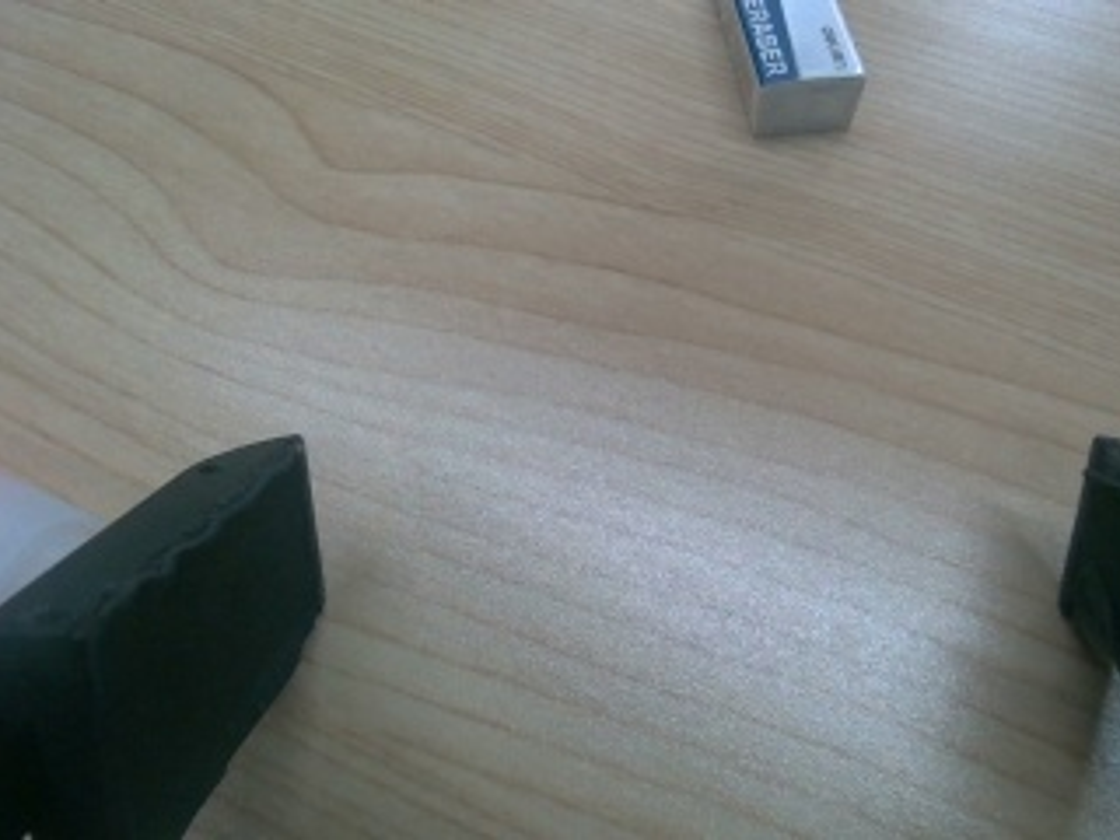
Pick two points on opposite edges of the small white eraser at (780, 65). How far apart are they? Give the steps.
Physical span ≈ 2.0 cm
Edge pixels: (737, 69), (859, 60)
Span in pixels = √((859 - 737)² + (69 - 60)²) = 122 px
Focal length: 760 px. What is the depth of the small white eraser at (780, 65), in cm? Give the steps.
Distance from the camera = focal length · physical span / span in pixels = 760 · 2.0 / 122 = 12.5 cm
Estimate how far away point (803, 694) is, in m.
0.09
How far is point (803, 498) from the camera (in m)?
0.10
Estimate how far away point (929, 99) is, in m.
0.14
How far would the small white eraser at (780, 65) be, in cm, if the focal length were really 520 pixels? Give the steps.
Distance from the camera = focal length · physical span / span in pixels = 520 · 2.0 / 122 = 8.5 cm
